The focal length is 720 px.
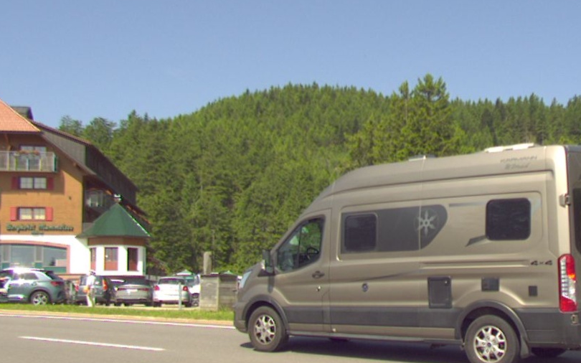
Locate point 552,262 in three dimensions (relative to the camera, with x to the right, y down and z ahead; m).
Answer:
(2.96, 0.88, 7.73)

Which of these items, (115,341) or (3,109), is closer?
(115,341)

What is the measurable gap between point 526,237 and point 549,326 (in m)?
1.04

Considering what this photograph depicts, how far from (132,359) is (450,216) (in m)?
4.90

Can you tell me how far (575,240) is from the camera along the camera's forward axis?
25.1 ft

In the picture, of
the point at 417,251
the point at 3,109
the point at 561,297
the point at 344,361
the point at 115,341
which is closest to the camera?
the point at 561,297

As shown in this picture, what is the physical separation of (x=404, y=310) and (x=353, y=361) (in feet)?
3.80

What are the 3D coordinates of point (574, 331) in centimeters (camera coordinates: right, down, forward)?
(338, 172, 806)

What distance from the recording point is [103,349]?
11.8 metres

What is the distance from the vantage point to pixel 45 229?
235ft

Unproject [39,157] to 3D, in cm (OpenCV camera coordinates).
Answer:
(-2306, -198, 7091)

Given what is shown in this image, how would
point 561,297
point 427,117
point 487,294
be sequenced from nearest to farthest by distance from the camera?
point 561,297, point 487,294, point 427,117

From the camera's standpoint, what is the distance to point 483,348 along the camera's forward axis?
27.1ft

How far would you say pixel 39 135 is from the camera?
70975 millimetres

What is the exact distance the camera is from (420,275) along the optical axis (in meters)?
8.90

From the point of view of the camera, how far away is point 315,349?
10.1m

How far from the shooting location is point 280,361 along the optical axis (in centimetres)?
974

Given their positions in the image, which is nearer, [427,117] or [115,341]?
[115,341]

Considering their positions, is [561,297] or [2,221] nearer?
[561,297]

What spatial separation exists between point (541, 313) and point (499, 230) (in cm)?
108

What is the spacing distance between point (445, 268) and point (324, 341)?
2289 mm

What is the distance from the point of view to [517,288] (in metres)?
7.99

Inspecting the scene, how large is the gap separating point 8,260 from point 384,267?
6797cm
